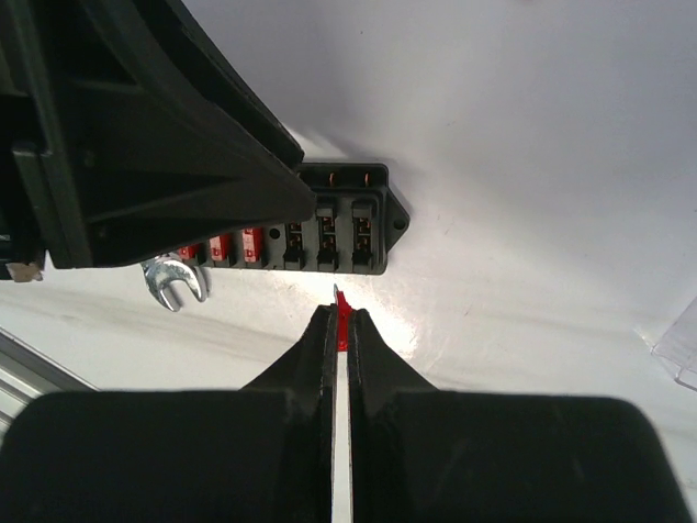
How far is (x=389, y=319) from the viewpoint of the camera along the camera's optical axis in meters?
0.227

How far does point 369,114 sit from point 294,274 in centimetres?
8.8

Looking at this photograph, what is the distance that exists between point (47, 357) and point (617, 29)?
14.17 inches

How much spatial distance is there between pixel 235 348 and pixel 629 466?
0.241 metres

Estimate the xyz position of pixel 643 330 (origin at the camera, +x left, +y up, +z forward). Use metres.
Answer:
(-0.143, -0.033, 0.205)

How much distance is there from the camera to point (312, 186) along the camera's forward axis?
190mm

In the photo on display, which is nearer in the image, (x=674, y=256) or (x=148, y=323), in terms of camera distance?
(x=674, y=256)

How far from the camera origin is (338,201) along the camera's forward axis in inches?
7.17

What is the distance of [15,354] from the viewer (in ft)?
0.940

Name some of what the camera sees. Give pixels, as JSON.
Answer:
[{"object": "small red blade fuse", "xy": [343, 307]}]

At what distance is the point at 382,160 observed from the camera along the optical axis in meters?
0.197

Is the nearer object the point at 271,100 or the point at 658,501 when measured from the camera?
the point at 658,501

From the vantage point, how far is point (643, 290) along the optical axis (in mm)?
198

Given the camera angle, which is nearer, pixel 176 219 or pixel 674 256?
pixel 176 219

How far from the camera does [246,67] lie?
0.631 ft

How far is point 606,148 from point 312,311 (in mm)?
158

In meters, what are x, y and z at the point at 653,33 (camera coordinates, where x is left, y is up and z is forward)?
(-0.116, 0.086, 0.162)

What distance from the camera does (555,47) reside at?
0.169 metres
